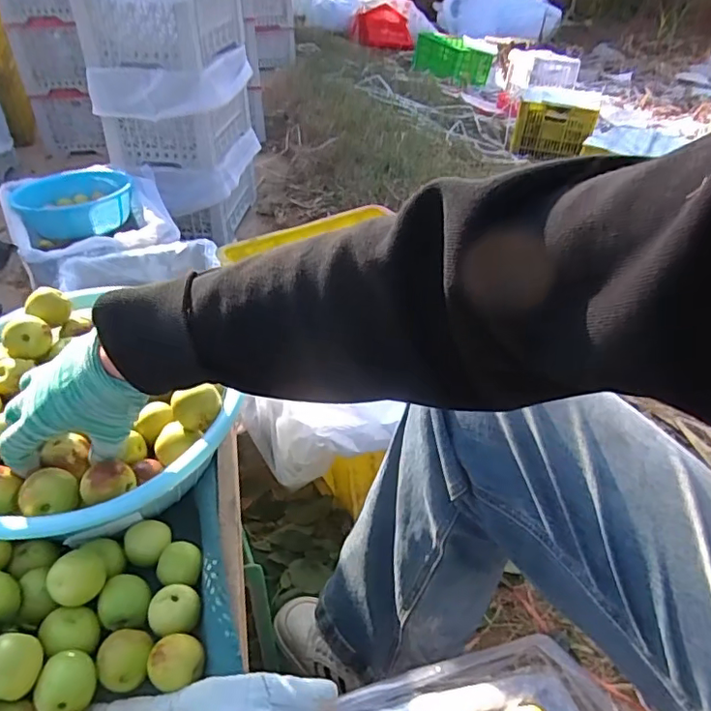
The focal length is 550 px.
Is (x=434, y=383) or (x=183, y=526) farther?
(x=183, y=526)

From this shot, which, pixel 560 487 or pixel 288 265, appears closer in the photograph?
pixel 288 265

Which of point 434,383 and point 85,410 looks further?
point 85,410

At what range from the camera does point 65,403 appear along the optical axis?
0.367 metres

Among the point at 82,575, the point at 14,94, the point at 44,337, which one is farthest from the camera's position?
the point at 14,94

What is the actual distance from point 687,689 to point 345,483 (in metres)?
0.485

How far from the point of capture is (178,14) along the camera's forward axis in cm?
118.2

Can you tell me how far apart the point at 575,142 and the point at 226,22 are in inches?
71.71

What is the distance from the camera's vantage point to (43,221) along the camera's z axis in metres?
1.184

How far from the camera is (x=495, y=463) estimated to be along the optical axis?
17.64 inches

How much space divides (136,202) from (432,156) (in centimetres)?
111.5

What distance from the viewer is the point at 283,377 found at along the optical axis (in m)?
0.348

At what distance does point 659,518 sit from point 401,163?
159.8cm

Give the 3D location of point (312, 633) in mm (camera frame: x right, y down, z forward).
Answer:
(-51, 333, 656)

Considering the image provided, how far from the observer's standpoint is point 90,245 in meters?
1.060

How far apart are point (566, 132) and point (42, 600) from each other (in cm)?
276.2

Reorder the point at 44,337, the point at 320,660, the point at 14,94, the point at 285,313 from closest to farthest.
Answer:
the point at 285,313, the point at 44,337, the point at 320,660, the point at 14,94

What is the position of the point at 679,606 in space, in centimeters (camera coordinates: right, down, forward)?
(21.7, 16.8, 37.3)

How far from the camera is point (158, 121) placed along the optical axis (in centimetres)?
133.7

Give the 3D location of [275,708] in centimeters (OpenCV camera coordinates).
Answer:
(-4.9, 21.3, 32.9)

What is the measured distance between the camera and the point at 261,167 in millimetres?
2010

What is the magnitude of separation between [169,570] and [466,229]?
322mm

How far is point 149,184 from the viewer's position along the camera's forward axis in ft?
4.278
